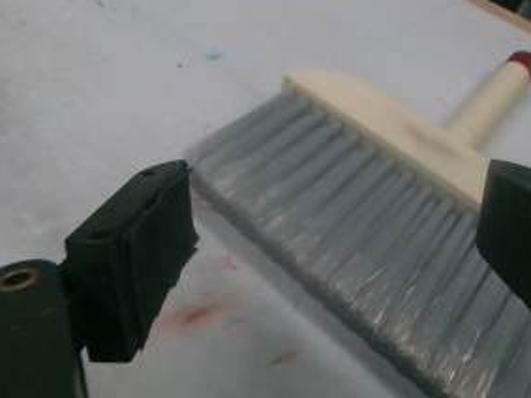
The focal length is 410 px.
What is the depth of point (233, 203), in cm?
15.0
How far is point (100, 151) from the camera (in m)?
0.167
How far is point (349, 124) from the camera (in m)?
0.183
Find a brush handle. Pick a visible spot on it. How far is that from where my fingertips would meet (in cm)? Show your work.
Where the fingertips would meet: pixel (335, 196), depth ≈ 11.2 cm
Brush handle: pixel (471, 126), depth ≈ 20.8 cm
Ahead = object depth - fingertip depth = 20.8 - 11.2 = 9.6 cm
Right of the fingertips ≈ 7.7 cm
Down from the fingertips ≈ -3.0 cm
Straight-line distance = sqrt(ahead^2 + right^2 + down^2) = sqrt(9.6^2 + 7.7^2 + (-3.0)^2) = 12.7 cm
